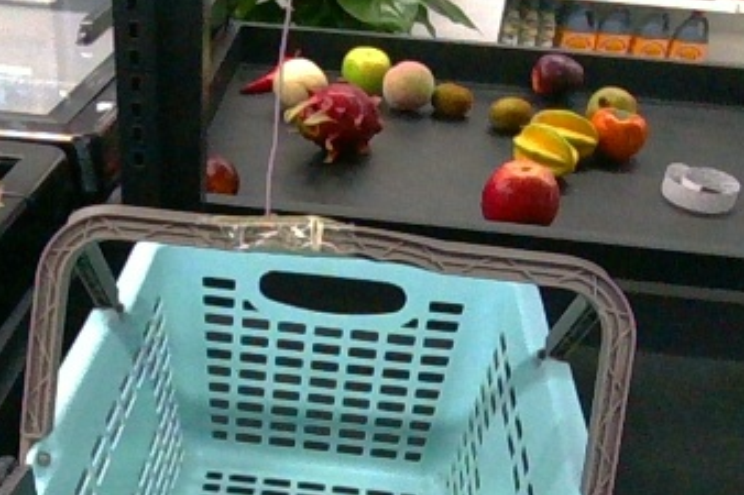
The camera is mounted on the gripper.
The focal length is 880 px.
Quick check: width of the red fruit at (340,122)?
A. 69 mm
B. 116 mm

B

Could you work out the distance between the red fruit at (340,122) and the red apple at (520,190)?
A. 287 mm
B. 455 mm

A

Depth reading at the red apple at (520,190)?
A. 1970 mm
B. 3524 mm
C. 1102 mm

C

